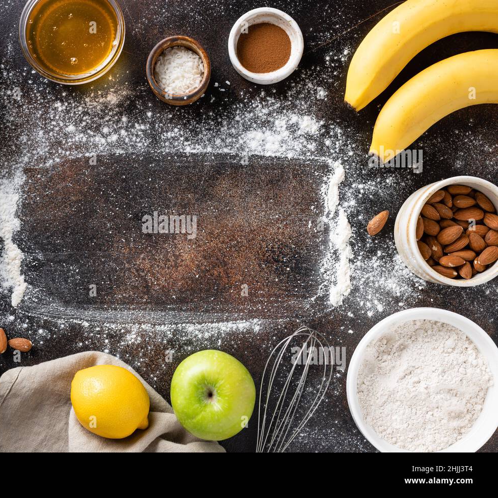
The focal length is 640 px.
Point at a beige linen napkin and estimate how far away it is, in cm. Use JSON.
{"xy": [55, 420], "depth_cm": 52.7}
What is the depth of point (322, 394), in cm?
53.9
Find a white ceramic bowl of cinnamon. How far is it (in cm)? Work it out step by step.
Location: (281, 24)
Opposite edges: (265, 7), (268, 84)
Apparent span = √((268 - 265)² + (84 - 7)²) = 77 px
Actual span ≈ 6.4 cm
Depth = focal length · actual span / apparent span = 640 · 6.4 / 77 = 53.2 cm
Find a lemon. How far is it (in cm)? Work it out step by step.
Location: (109, 401)
Opposite edges: (73, 377), (148, 425)
Apparent span = √((148 - 73)² + (425 - 377)²) = 89 px
Actual span ≈ 6.8 cm
Depth = focal length · actual span / apparent span = 640 · 6.8 / 89 = 48.9 cm
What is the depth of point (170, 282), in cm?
54.3
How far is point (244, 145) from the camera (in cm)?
54.3
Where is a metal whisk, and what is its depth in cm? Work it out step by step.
Location: (293, 388)
Opposite edges: (267, 451), (315, 330)
Apparent span = √((315 - 267)² + (451 - 330)²) = 130 px
Actual span ≈ 11.0 cm
Depth = focal length · actual span / apparent span = 640 · 11.0 / 130 = 54.2 cm
